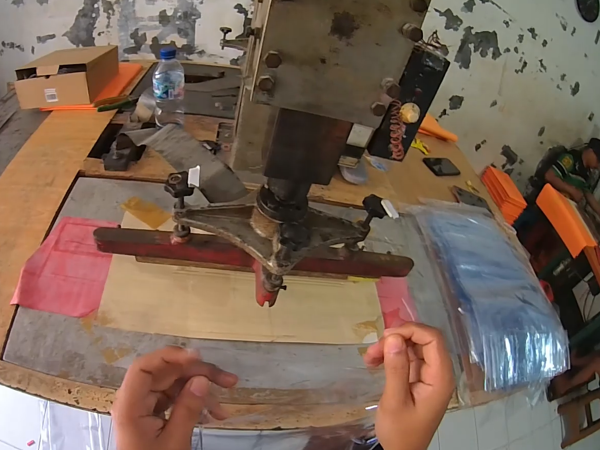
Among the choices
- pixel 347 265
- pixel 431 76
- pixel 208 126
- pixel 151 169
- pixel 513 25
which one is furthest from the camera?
pixel 513 25

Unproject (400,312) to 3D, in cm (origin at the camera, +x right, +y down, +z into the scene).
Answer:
(18.1, 14.9, 52.2)

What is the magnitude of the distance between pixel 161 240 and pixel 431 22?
1.69 metres

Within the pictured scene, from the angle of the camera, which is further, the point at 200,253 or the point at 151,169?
the point at 151,169

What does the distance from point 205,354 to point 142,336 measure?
0.301 feet

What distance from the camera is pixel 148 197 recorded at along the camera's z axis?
53.3 centimetres

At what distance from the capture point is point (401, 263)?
1.628ft

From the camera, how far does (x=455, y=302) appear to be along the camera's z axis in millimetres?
565

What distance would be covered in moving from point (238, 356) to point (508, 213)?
2.12 m

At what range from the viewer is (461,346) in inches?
20.11

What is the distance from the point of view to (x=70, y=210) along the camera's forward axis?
46.0 cm

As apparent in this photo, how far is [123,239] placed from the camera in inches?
14.73

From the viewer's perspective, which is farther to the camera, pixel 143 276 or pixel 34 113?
pixel 34 113

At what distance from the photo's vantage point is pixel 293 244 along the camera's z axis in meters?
0.31

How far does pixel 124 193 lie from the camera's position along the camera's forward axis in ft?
1.73

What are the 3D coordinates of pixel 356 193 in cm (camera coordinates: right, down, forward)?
(13.0, -7.2, 71.1)

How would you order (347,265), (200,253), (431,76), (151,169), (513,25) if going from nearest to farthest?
(200,253)
(347,265)
(431,76)
(151,169)
(513,25)

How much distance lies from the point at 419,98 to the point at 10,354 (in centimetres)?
80.5

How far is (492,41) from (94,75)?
6.472 feet

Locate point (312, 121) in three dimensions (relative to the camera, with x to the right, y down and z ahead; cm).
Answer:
(1.3, -9.1, 26.9)

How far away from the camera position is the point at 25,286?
0.34 m

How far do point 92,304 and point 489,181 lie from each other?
2.38m
